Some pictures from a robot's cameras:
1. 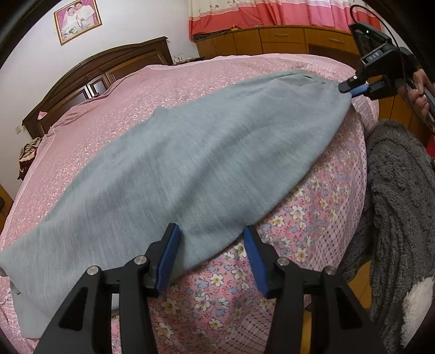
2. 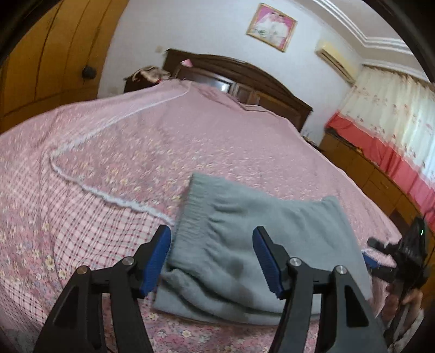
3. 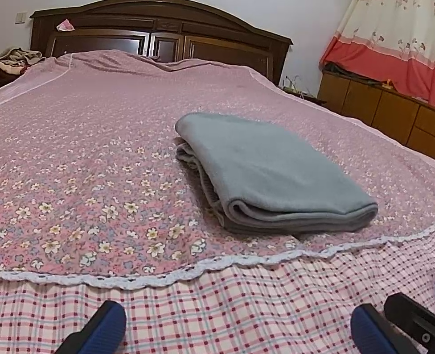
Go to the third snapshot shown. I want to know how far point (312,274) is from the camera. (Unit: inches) 7.6 in
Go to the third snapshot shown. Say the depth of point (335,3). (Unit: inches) 101.7 in
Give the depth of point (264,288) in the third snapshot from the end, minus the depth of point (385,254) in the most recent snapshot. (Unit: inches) -6.4 in
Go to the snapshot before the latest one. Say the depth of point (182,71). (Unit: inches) 75.7 in
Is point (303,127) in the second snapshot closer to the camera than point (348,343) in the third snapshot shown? no
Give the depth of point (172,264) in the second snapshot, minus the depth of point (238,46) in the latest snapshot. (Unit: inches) -91.2 in
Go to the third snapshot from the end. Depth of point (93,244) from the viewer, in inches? 4.4 in
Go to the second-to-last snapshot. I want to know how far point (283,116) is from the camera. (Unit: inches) 89.2 in
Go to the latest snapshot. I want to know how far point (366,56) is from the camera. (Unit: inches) 95.2 in
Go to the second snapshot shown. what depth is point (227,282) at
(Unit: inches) 5.0 in
